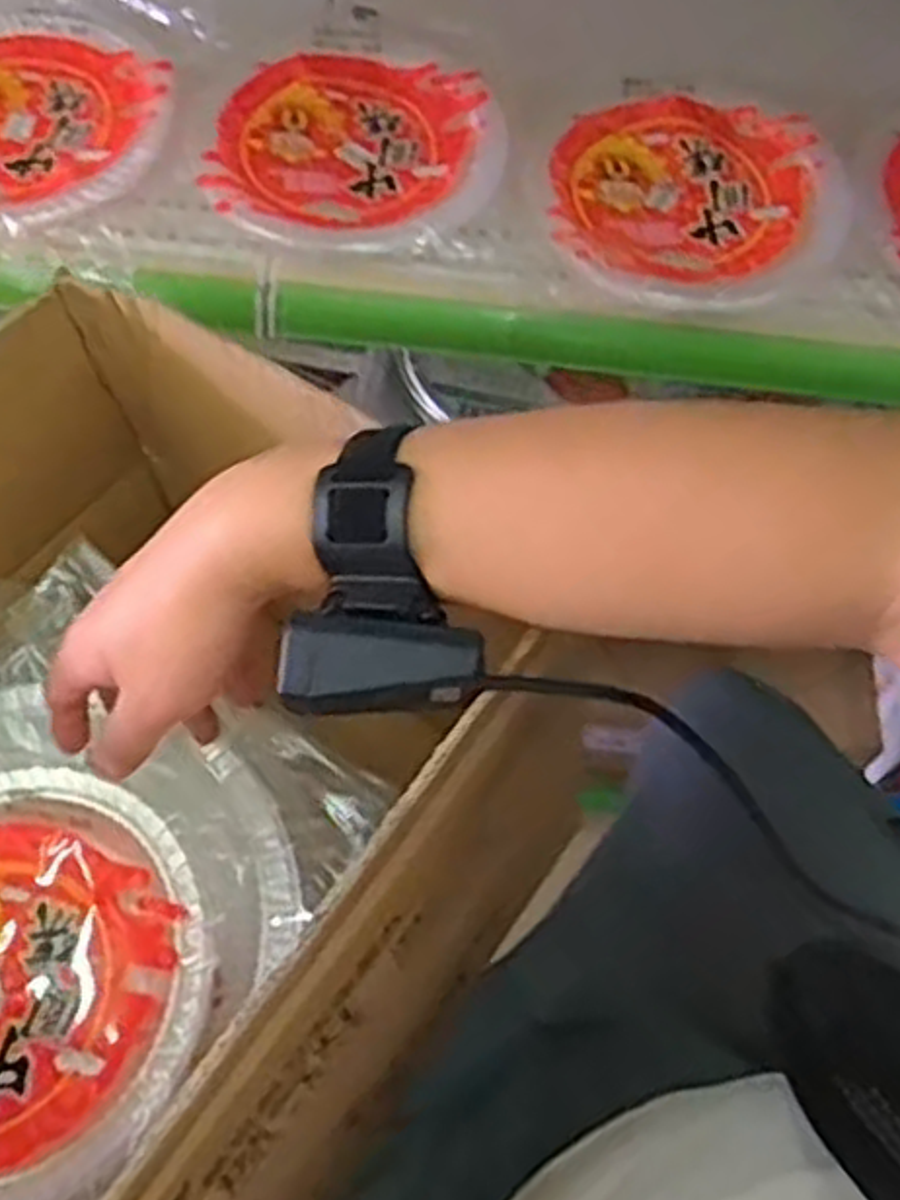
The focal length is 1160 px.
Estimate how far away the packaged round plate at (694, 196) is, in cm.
67.9
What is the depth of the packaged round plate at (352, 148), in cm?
69.1
